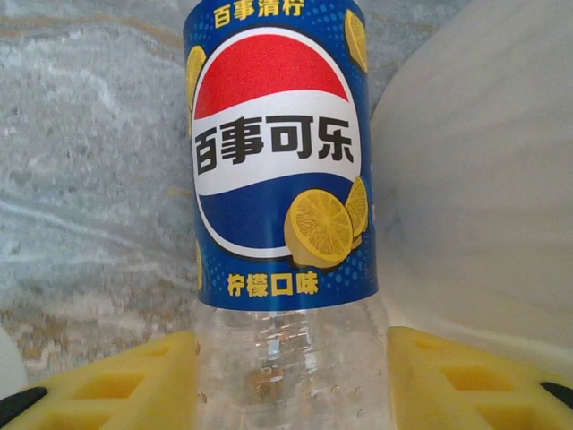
Point (x=72, y=296) sits 114 millimeters from the camera.
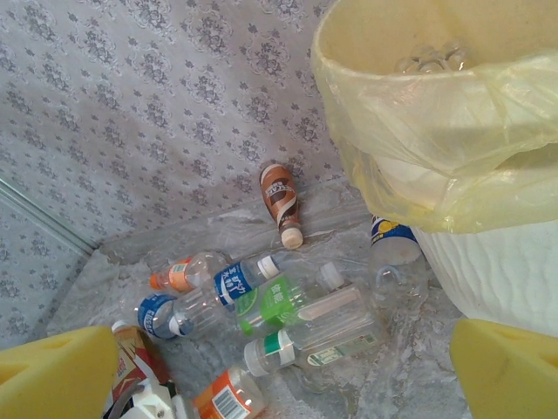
Point (x=356, y=374) sits 367 millimeters from the camera.
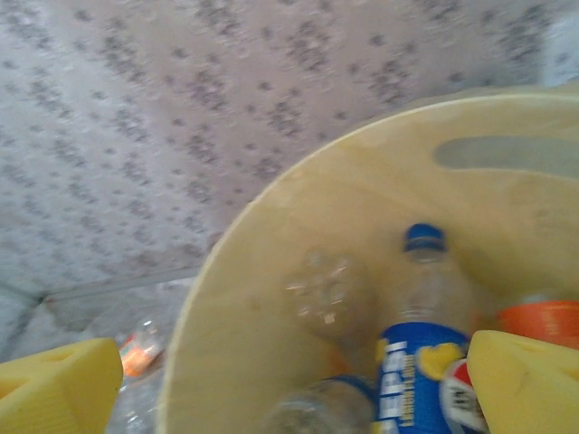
Point (x=325, y=402) sits 192 millimeters from the camera.
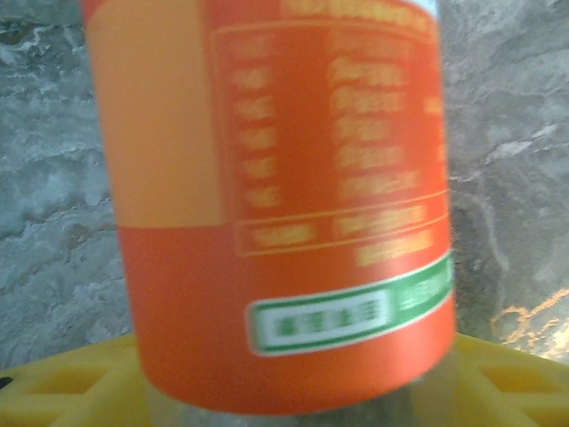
Point (x=377, y=46) sits 50 millimeters from the camera.
